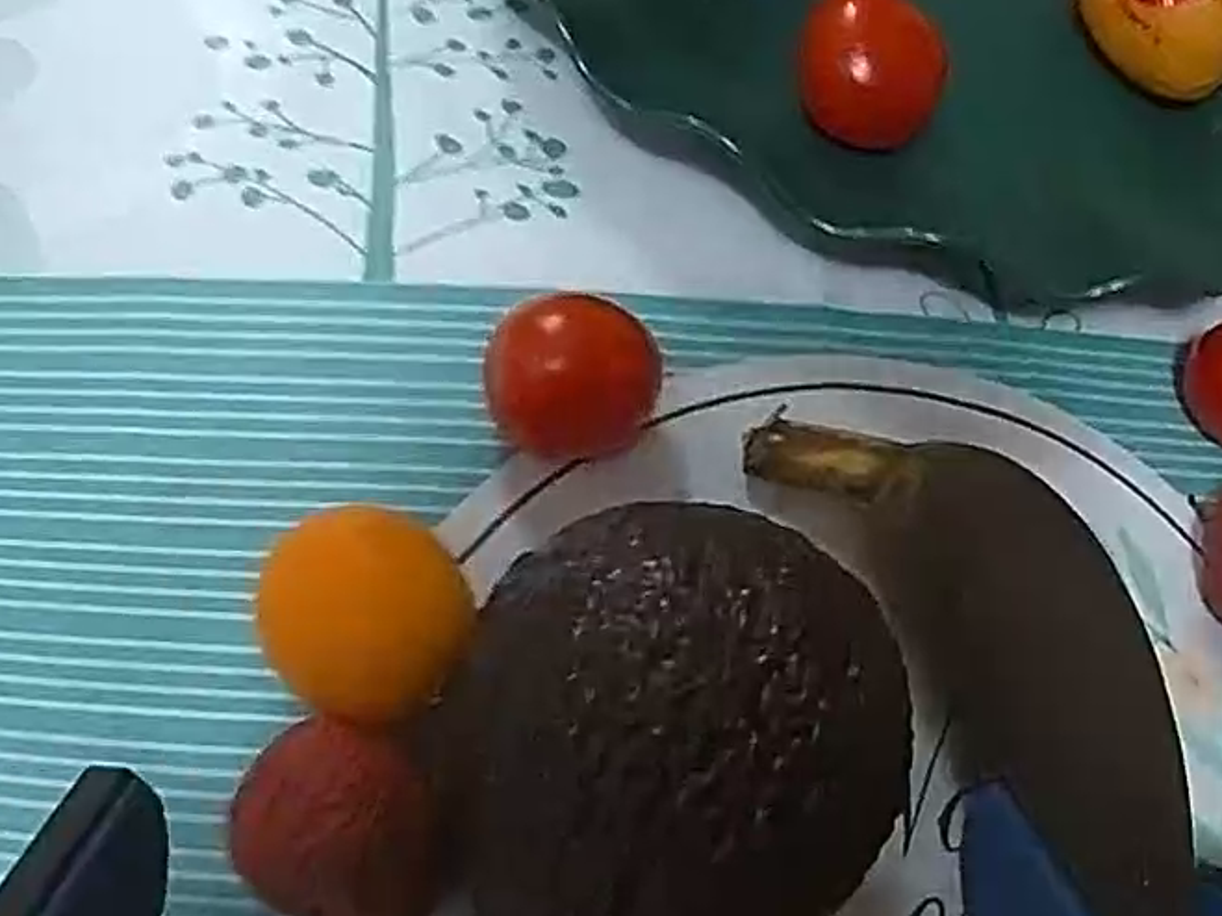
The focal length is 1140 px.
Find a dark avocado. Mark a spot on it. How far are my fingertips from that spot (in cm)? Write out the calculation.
Where the fingertips would meet: pixel (548, 778), depth ≈ 13.1 cm
Dark avocado: pixel (679, 766), depth ≈ 12.3 cm
Ahead = object depth − fingertip depth = 12.3 − 13.1 = -0.8 cm
Right of the fingertips ≈ 1.4 cm
Down from the fingertips ≈ -0.3 cm
Total distance = √(ahead² + right² + down²) = √((-0.8)² + 1.4² + (-0.3)²) = 1.6 cm
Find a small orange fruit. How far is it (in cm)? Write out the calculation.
Position in the image: (368, 612)
Edges: (326, 717), (395, 511)
Size in pixels = √((395 − 326)² + (717 − 511)²) = 217 px
Actual size ≈ 3.1 cm
Distance = focal length × actual size / size in pixels = 1140 × 3.1 / 217 = 16.3 cm
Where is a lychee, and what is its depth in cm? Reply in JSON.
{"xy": [340, 831], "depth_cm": 14.0}
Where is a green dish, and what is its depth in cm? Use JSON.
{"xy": [1041, 154], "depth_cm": 24.1}
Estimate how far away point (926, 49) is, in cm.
21.7
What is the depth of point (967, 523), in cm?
17.5
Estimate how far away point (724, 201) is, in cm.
22.9
